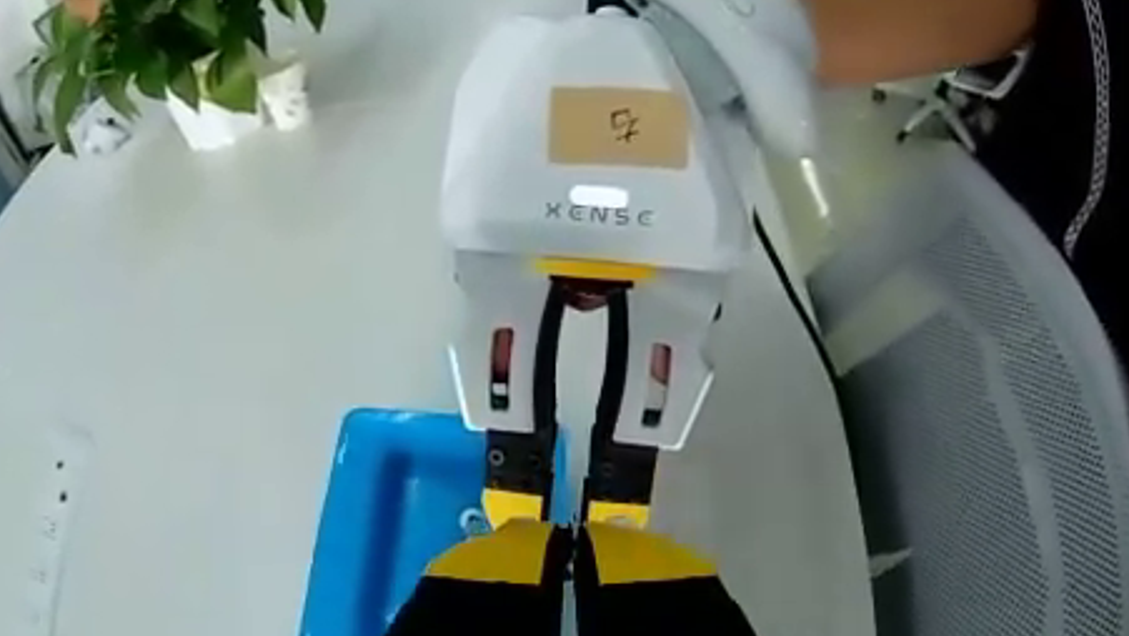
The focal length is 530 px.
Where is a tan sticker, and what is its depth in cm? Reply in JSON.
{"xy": [602, 126], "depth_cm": 9.2}
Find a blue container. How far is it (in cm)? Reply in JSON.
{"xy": [401, 502], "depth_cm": 28.3}
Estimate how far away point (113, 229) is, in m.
0.452
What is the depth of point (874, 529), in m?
0.288
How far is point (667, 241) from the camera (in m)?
0.095
